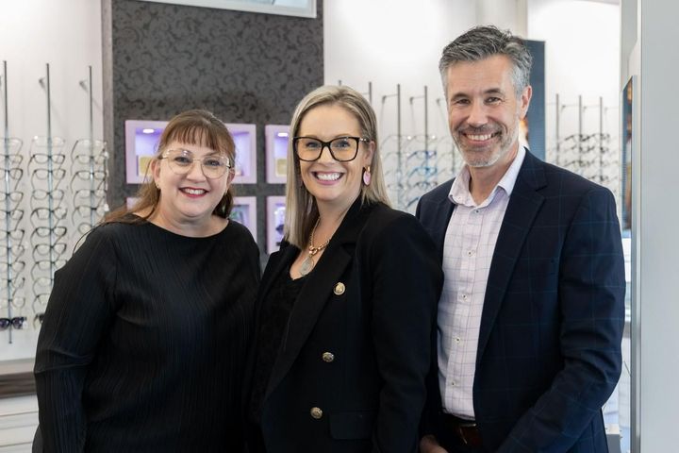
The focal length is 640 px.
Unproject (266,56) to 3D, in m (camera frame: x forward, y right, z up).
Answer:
(4.89, -0.56, 1.30)

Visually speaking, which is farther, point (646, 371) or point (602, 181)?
point (602, 181)

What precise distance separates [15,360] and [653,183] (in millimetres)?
4422

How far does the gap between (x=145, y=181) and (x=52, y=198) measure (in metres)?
2.69

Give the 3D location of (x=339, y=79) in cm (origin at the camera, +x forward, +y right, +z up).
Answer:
(576, 0, 132)

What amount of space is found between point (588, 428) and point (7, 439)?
12.3ft

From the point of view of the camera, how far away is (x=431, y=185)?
595 cm

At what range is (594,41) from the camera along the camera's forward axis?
679cm

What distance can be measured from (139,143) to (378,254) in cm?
334

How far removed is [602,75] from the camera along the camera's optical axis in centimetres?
683

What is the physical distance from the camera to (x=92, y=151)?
468 cm

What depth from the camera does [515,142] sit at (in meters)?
1.71

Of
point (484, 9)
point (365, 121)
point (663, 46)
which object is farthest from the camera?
point (484, 9)

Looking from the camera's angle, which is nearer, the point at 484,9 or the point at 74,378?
the point at 74,378

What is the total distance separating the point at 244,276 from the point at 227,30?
3.11 meters

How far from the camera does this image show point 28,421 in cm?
408

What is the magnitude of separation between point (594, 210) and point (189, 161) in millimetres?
1214

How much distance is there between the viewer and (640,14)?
4.90 ft

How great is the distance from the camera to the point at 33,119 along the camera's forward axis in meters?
4.61

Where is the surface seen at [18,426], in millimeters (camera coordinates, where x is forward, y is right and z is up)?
(4055, -2033, -1263)

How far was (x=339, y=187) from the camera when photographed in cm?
175

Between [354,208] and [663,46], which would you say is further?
[354,208]

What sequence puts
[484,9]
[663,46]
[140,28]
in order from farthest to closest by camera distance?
[484,9] > [140,28] > [663,46]
